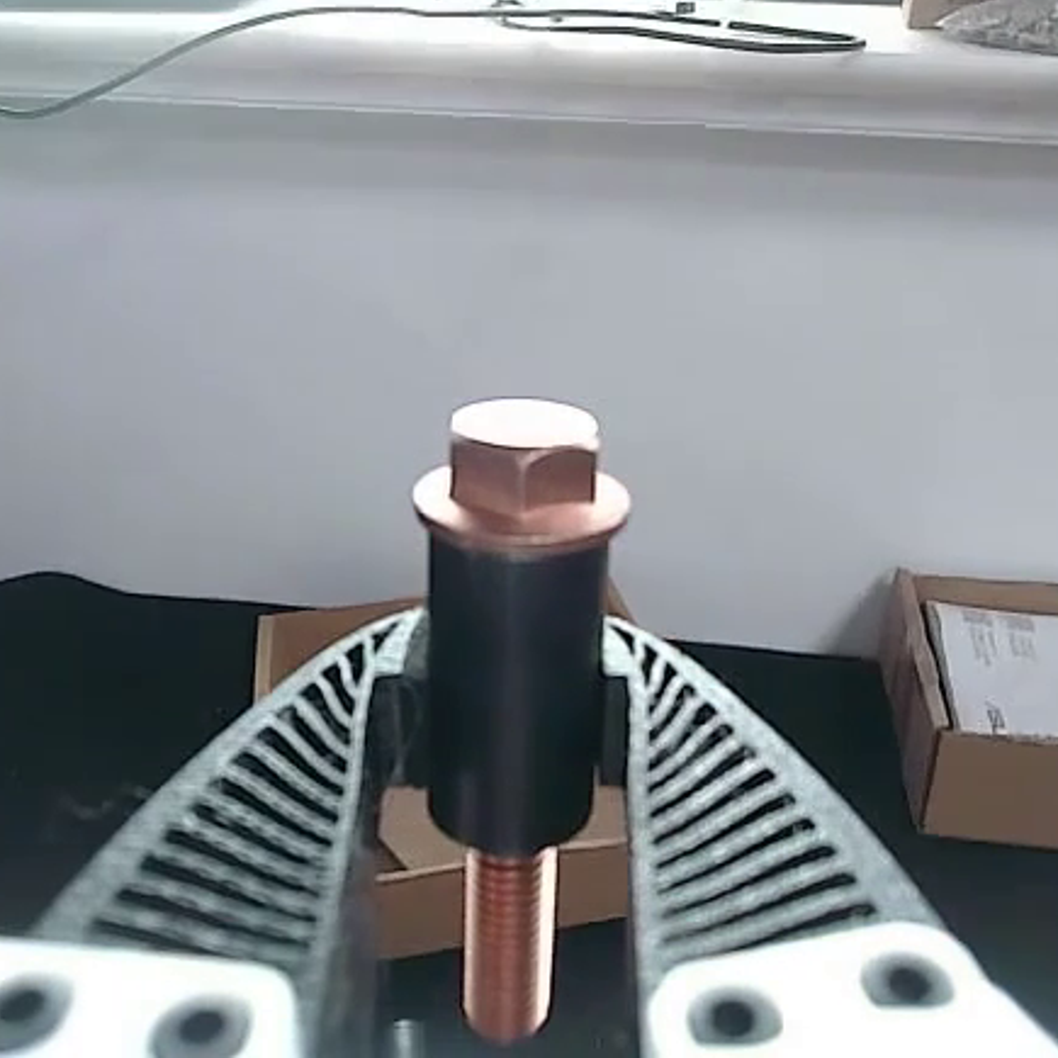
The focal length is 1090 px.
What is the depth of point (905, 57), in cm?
37.3
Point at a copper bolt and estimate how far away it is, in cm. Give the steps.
Pixel: (509, 893)
Edges: (465, 946), (550, 946)
Span in the image = 550 - 465 = 85 px
Physical span ≈ 1.1 cm
Depth = focal length * physical span / span in the image = 1090 * 1.1 / 85 = 14.1 cm
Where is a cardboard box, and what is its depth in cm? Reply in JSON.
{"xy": [1000, 789], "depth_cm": 39.7}
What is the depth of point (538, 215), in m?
0.43
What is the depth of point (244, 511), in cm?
50.8
